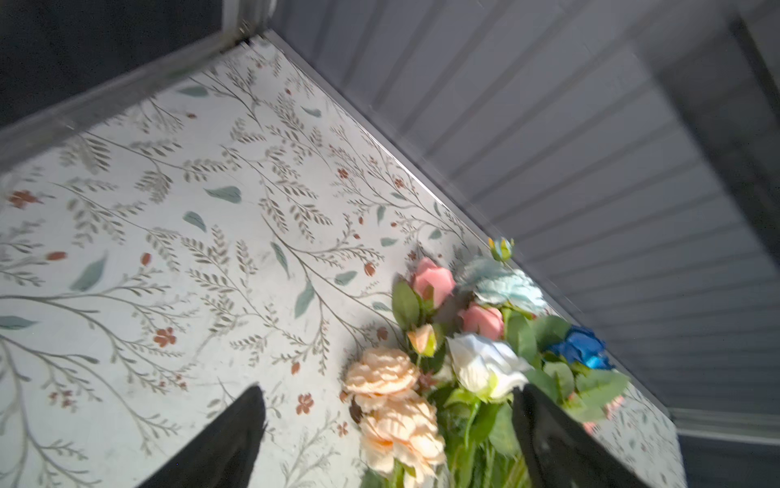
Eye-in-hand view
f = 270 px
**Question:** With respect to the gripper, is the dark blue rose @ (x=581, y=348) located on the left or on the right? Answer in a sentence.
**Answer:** Relative to my fingers, the dark blue rose @ (x=581, y=348) is on my right.

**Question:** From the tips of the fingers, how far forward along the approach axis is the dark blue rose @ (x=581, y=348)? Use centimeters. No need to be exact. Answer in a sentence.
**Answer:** Counting only the direction the gripper points, the dark blue rose @ (x=581, y=348) is ahead of the jaw tips by 16 centimeters.

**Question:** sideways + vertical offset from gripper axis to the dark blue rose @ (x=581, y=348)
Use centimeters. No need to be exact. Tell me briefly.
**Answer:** The gripper should go 21 centimeters right and 14 centimeters down.

